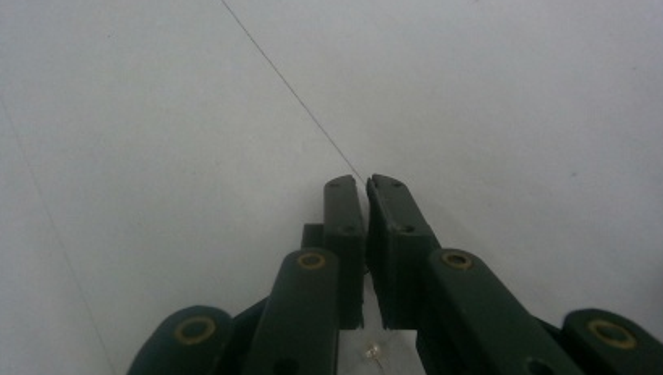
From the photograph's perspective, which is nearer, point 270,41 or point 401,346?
point 401,346

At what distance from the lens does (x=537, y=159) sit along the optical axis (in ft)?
0.398

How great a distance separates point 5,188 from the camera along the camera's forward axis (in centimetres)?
12.1

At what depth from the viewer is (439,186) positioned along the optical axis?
0.118 m

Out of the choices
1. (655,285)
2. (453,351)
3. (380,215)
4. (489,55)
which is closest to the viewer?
(453,351)

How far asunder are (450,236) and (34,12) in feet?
0.624

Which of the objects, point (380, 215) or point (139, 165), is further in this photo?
point (139, 165)

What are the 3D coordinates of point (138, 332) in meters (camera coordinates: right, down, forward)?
(-0.058, 0.044, 0.105)

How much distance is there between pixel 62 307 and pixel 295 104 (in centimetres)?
10.0

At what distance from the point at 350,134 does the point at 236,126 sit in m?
0.041

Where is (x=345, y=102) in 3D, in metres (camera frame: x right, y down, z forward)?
(0.005, -0.032, 0.131)

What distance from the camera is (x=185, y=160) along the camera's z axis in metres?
0.124

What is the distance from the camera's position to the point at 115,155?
125 mm

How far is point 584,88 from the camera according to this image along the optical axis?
131 millimetres

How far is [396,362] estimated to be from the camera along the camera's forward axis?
0.085m

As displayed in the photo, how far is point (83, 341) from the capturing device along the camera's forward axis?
0.104m

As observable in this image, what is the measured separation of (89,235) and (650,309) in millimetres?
176

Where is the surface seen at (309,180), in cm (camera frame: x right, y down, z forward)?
(-0.7, -0.2, 12.0)

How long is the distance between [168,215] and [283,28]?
8.7 cm

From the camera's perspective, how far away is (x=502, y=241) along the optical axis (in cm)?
11.2

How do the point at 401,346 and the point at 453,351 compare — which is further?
the point at 401,346

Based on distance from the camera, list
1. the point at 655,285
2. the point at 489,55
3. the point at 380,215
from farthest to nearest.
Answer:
1. the point at 489,55
2. the point at 655,285
3. the point at 380,215

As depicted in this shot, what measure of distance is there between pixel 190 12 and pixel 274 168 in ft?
0.272
